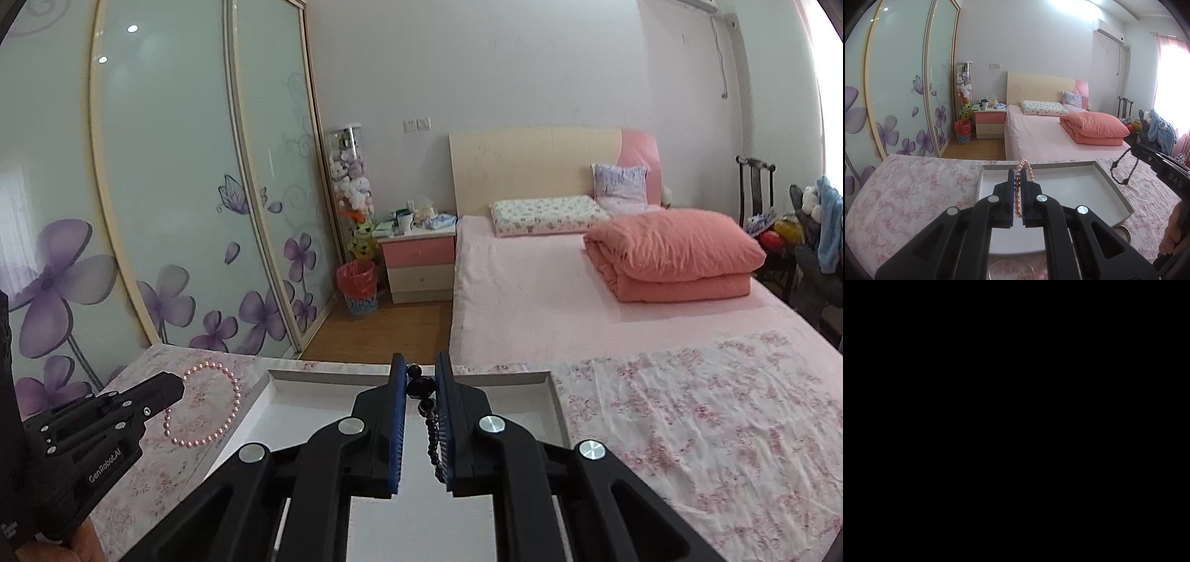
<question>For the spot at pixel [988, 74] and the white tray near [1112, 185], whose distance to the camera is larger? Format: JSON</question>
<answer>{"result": "spot at pixel [988, 74]"}</answer>
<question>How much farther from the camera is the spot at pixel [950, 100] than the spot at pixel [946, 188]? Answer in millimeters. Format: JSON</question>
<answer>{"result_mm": 1572}</answer>
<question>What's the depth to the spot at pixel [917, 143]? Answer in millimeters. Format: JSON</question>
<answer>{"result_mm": 1019}</answer>
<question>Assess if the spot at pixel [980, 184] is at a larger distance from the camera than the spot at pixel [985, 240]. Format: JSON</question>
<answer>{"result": true}</answer>
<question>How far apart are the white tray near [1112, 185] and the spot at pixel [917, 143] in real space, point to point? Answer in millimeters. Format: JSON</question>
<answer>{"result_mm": 1435}</answer>
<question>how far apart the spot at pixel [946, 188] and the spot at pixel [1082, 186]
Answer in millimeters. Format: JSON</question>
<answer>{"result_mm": 340}</answer>
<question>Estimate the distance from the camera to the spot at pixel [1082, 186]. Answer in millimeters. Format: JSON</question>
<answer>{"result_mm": 301}</answer>
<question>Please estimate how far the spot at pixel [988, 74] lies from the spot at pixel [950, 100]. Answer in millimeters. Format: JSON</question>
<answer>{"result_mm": 730}</answer>
